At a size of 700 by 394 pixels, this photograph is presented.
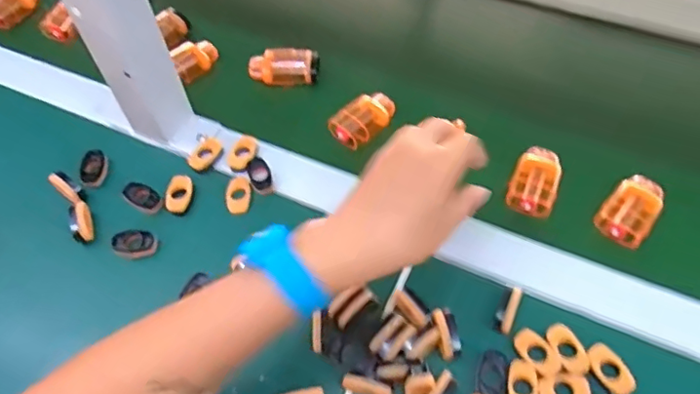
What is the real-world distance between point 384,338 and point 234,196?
174 mm

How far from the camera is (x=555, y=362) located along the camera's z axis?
371mm

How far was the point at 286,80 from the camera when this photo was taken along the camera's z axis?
1.800 feet

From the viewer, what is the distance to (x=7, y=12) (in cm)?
60.7

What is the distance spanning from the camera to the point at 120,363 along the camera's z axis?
0.272m

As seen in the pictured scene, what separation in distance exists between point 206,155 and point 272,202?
7.4 cm

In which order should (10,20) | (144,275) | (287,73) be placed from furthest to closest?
(10,20)
(287,73)
(144,275)

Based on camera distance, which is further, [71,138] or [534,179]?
[71,138]

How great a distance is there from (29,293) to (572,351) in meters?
0.455

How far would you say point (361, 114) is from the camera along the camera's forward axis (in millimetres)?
499

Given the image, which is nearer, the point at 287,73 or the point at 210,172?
the point at 210,172

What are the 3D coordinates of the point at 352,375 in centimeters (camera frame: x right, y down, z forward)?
(0.2, 11.8, 36.9)

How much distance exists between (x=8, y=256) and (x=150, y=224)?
15.8cm

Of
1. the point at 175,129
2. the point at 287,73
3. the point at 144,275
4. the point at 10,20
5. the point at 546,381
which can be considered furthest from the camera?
the point at 10,20

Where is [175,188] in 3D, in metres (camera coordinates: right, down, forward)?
(-0.144, -0.007, 0.461)

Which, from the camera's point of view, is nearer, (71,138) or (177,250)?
(177,250)

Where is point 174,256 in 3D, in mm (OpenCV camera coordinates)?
(-138, 47, 437)

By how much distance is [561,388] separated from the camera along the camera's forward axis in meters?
0.362

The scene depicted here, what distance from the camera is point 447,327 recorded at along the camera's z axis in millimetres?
378

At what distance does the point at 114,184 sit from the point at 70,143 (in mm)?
84

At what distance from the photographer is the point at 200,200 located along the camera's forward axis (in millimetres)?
461

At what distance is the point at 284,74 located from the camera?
546 millimetres

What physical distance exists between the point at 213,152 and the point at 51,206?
0.156m
